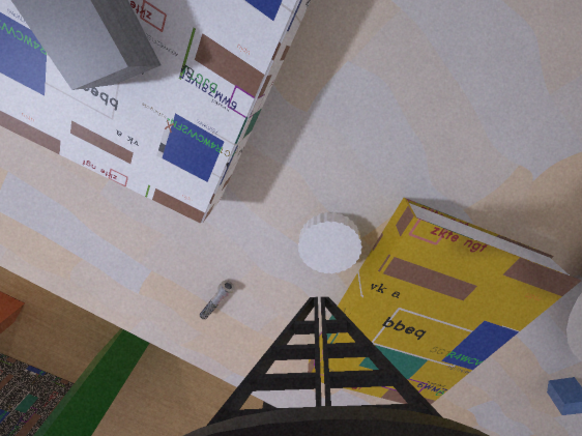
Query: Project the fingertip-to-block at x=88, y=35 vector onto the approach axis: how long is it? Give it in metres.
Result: 0.041 m
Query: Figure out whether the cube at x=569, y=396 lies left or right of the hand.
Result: right
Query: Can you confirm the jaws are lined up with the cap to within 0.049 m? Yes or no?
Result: yes
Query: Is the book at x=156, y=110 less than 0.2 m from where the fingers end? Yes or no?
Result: yes
